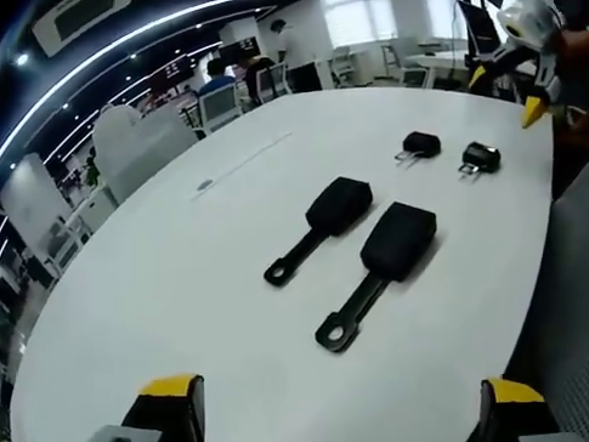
depth reading for point column 322, row 181	36.0 centimeters
sensor-to-point column 164, row 208 distance	50.9 centimeters
point column 539, row 146 compared to point column 272, row 40, nearer	point column 539, row 146
farther one between point column 402, row 239 and point column 409, row 435	point column 402, row 239
